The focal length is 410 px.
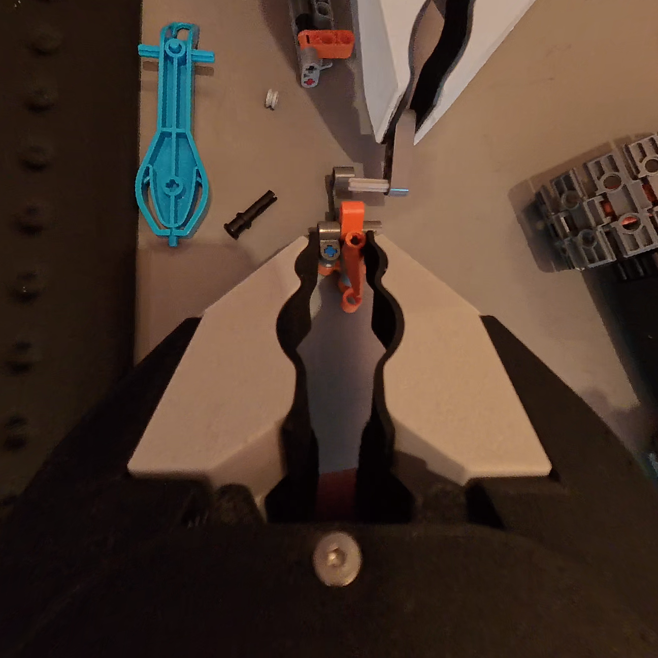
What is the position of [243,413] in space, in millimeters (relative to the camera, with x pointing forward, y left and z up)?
(75, 15, -14)

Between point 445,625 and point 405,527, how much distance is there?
0.010 m

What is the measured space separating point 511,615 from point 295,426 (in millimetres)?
40

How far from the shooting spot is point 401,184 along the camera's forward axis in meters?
0.145

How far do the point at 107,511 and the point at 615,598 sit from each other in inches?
2.56

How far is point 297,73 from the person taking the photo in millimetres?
169

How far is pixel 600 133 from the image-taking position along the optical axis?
189 mm

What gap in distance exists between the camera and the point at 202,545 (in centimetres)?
5.5

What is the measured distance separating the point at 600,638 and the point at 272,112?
18.1cm

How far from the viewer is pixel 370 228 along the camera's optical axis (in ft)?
0.544

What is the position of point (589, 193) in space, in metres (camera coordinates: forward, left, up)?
(0.145, -0.098, 0.052)

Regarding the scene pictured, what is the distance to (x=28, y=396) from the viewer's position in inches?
5.06

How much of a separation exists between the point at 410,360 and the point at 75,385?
0.349 feet

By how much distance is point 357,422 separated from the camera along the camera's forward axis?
0.533 feet

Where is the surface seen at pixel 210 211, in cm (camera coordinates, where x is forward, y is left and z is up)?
(15.9, 4.7, 4.8)

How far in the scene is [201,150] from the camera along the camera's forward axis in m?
0.161

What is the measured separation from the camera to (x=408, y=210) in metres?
0.172
